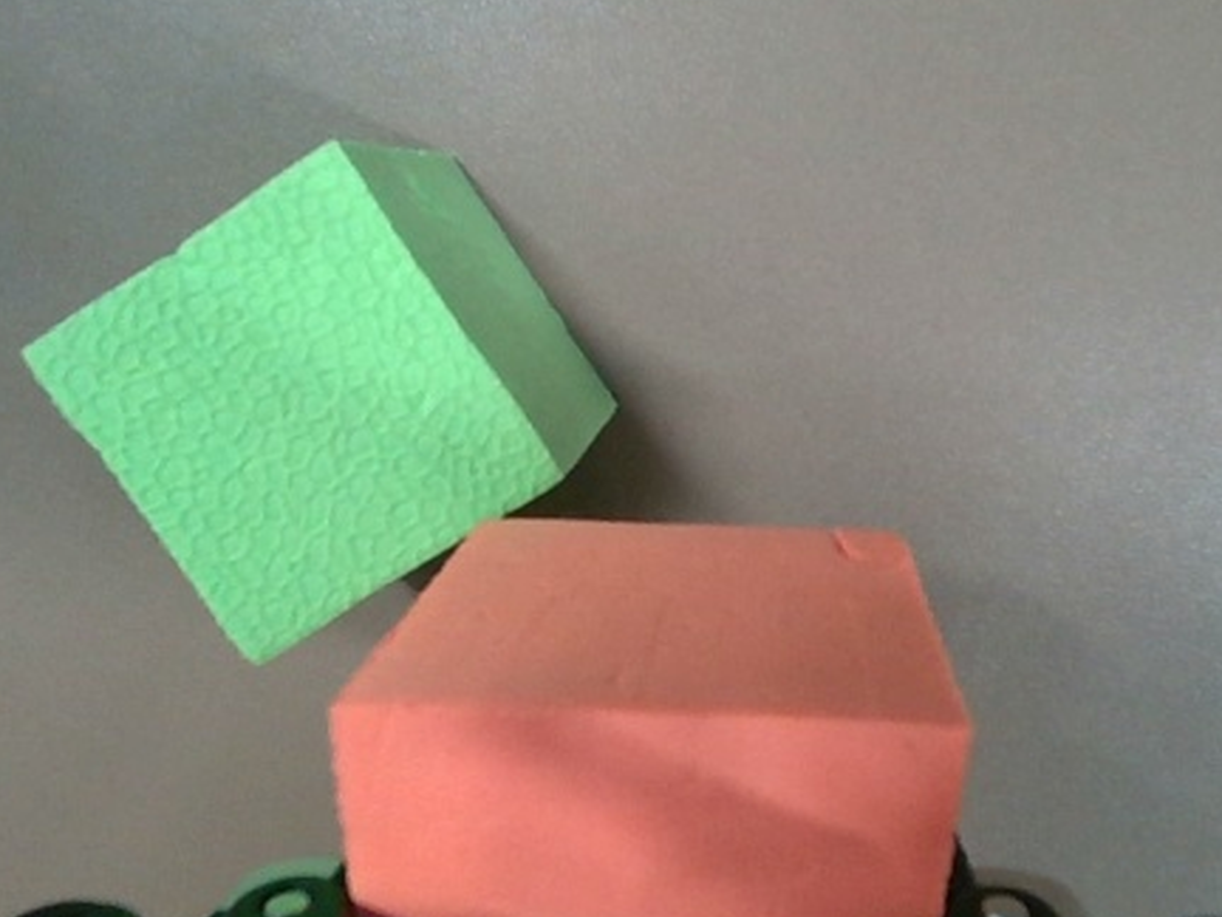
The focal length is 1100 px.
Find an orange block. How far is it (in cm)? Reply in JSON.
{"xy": [652, 765], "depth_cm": 10.5}
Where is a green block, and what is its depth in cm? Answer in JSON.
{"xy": [343, 383], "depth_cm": 16.5}
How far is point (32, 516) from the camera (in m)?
0.229
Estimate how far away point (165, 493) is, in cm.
16.7
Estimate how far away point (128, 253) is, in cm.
22.0
